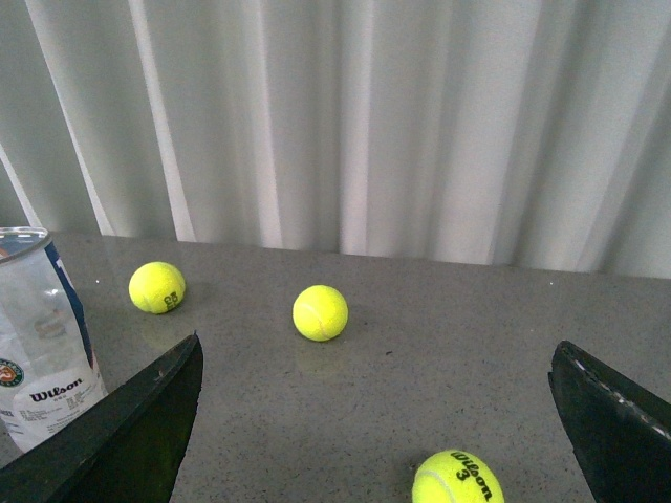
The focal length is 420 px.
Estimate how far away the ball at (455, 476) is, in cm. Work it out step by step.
True span: about 6.0 cm
Opposite edges: (414, 476), (495, 476)
Span in the image = 495 - 414 = 81 px
Depth = focal length * true span / span in the image = 420 * 6.0 / 81 = 31.1 cm
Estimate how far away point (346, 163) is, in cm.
64.9
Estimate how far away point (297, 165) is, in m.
0.665
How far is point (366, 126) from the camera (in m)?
0.598
